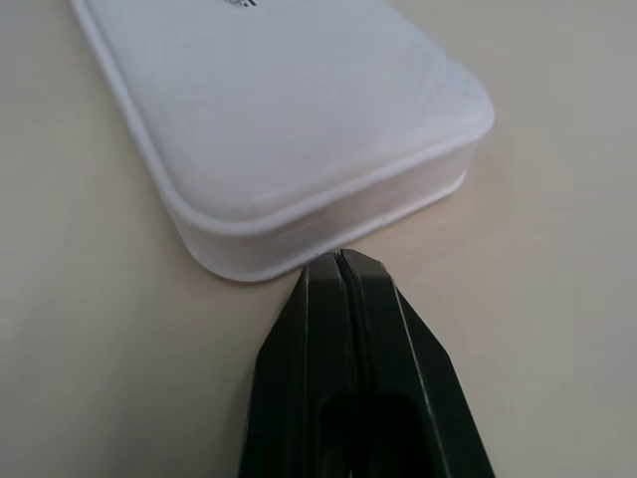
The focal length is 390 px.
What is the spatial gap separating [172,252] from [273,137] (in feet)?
0.14

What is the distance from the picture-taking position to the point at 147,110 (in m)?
0.09

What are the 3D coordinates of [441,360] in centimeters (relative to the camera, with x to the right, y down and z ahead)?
(2.0, 1.9, 6.0)

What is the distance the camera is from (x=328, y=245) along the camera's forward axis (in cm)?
9.7

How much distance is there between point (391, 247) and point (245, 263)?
0.136 ft

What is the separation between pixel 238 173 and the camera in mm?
82

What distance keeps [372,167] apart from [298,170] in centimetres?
1.7

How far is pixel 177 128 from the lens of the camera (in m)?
0.09

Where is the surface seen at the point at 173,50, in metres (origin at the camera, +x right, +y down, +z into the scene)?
(-0.038, -0.051, 0.105)

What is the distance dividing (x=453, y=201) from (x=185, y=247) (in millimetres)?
77

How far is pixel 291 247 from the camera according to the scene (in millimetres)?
89

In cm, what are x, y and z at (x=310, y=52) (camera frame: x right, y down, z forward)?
(-0.1, -5.0, 10.5)

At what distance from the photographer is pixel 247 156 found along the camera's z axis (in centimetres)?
8.4

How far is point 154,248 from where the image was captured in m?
0.10

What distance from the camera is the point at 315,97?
3.75 inches

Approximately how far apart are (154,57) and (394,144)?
0.224 ft

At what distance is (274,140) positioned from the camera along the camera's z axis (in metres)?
0.09
